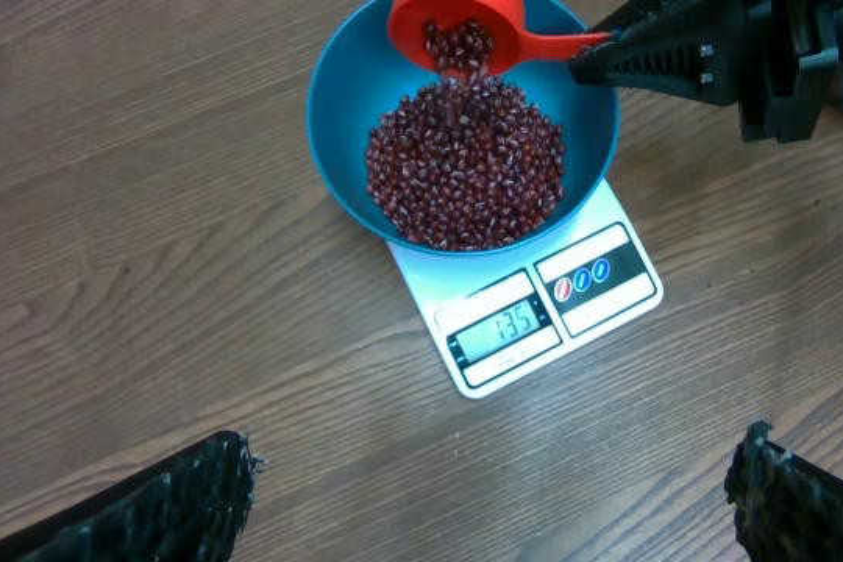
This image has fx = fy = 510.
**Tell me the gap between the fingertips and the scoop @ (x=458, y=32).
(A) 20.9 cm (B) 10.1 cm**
(A)

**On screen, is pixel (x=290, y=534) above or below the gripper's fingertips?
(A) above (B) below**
(B)

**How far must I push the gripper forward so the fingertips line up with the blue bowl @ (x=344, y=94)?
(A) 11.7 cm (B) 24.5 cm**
(B)

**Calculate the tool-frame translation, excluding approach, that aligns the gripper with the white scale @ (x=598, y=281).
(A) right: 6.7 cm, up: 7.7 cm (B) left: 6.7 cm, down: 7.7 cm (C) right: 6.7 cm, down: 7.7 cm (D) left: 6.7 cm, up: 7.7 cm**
(C)

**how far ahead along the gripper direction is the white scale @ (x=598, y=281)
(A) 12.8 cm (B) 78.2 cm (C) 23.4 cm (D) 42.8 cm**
(C)

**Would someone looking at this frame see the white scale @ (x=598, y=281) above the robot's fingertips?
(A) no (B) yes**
(B)

